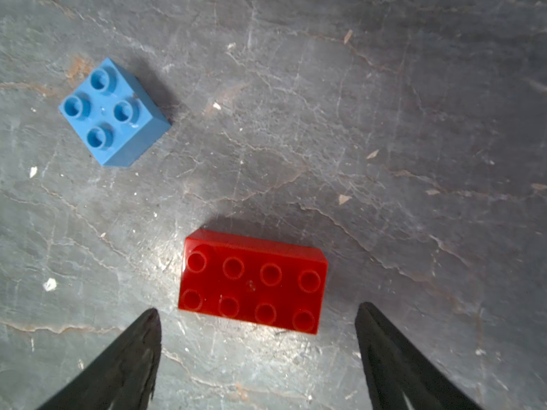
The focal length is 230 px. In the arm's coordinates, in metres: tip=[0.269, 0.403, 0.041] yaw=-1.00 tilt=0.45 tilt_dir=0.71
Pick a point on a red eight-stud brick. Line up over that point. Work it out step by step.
Red eight-stud brick: pixel (253, 281)
Spot straight below the gripper: (258, 319)
Offset right in the picture ≈ -0.002 m
Offset up in the picture ≈ 0.015 m
Picture right, in the arm's axes = (cos(yaw), sin(yaw)) = (cos(-1.00), sin(-1.00)) = (0.540, -0.841)
Picture up, in the arm's axes = (-sin(yaw), cos(yaw)) = (0.841, 0.540)
Move = offset right × picture right + offset up × picture up = -0.002 × (0.540, -0.841) + 0.015 × (0.841, 0.540) = (0.012, 0.010) m
Target = tip + move = (0.269, 0.403) + (0.012, 0.010) = (0.281, 0.413) m
Length of the move = √(0.012² + 0.010²) = 0.016 m
Already lined up (within 0.02 m)? 0.016 < 0.02, so yes
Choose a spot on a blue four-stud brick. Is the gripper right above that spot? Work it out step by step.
Blue four-stud brick: pixel (112, 113)
Spot straight below the gripper: (258, 319)
Offset right in the picture ≈ -0.063 m
Offset up in the picture ≈ 0.082 m
Picture right, in the arm's axes = (cos(yaw), sin(yaw)) = (cos(-1.00), sin(-1.00)) = (0.540, -0.841)
Picture up, in the arm's axes = (-sin(yaw), cos(yaw)) = (0.841, 0.540)
Move = offset right × picture right + offset up × picture up = -0.063 × (0.540, -0.841) + 0.082 × (0.841, 0.540) = (0.035, 0.097) m
Target = tip + move = (0.269, 0.403) + (0.035, 0.097) = (0.304, 0.500) m
Length of the move = √(0.035² + 0.097²) = 0.103 m
Lined up (within 0.02 m)? 0.103 ≥ 0.02, so no
